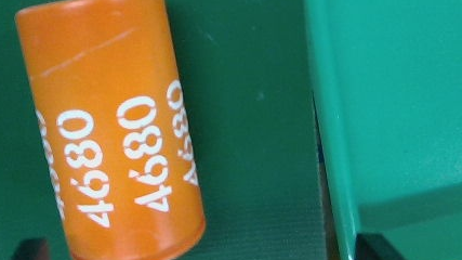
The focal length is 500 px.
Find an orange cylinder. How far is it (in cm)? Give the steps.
Location: (100, 61)
Endpoints: (43, 147), (186, 118)
Apparent size = sqrt((186 - 43)^2 + (147 - 118)^2) = 146 px
Real size: about 4.3 cm
Distance from the camera = focal length * real size / apparent size = 500 * 4.3 / 146 = 14.7 cm
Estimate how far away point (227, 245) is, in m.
0.19
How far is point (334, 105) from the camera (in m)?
0.23
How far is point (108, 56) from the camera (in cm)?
13.4
